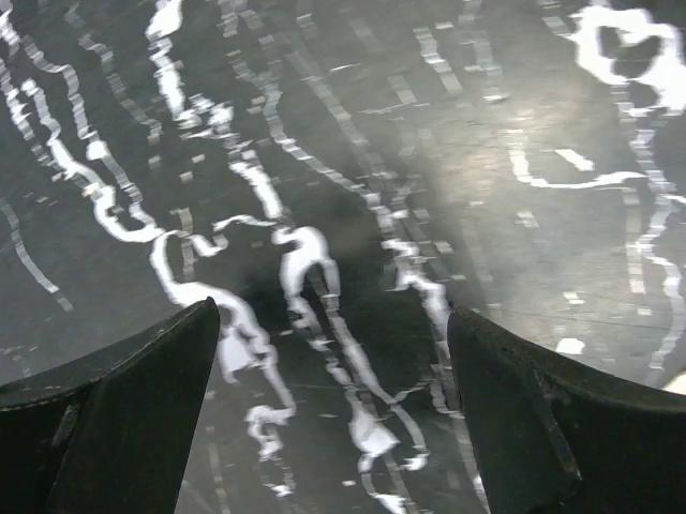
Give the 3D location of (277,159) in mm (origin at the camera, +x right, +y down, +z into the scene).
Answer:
(-21, -37, 154)

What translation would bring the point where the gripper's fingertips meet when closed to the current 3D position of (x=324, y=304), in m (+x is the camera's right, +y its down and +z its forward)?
(-0.002, -0.002, 0.009)

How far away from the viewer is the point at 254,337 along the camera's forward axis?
0.164 metres

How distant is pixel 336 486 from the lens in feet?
0.549

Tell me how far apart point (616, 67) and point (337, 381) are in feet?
0.469

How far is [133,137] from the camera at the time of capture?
0.530 feet

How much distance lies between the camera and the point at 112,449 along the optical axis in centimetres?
8.1

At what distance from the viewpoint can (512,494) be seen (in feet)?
0.306

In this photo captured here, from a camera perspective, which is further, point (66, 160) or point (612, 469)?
point (66, 160)

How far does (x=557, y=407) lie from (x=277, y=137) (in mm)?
122

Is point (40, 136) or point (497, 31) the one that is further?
point (40, 136)

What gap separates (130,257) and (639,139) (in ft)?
0.616

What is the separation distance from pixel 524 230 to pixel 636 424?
97 mm

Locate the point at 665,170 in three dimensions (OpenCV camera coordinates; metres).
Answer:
(0.106, -0.029, 0.134)

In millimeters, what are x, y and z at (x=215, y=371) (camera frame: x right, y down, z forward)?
(-48, 45, 169)

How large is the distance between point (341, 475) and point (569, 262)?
11.8 cm

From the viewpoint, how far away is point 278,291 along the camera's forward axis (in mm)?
160

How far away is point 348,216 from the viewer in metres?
0.152

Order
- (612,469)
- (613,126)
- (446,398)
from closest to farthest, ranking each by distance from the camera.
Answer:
(612,469)
(613,126)
(446,398)

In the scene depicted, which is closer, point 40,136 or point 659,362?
point 659,362

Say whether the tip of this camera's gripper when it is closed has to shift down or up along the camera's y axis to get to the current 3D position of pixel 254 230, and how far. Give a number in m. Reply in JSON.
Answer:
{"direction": "up", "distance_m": 0.030}

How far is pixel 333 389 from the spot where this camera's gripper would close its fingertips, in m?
0.034

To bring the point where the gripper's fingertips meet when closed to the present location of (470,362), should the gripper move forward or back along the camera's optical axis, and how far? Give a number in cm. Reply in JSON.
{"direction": "back", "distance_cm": 2.6}

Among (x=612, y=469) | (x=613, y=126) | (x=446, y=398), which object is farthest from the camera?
(x=446, y=398)

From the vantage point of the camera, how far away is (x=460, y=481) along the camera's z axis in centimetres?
15.9

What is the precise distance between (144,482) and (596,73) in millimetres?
173

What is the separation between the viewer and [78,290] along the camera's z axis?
0.571 ft
